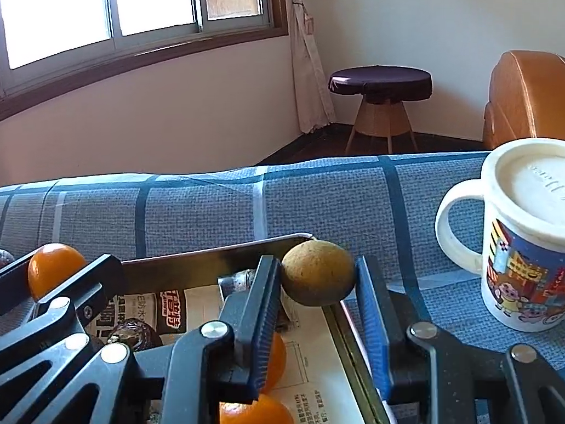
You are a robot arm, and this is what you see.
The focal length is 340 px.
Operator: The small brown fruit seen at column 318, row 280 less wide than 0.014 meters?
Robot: no
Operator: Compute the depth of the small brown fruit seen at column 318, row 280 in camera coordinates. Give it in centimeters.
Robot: It's about 11.1 centimeters away.
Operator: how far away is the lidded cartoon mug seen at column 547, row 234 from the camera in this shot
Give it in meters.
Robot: Approximately 0.125 meters.
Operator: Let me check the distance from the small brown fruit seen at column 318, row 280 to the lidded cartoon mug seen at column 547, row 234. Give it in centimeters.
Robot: That's roughly 10.6 centimeters.
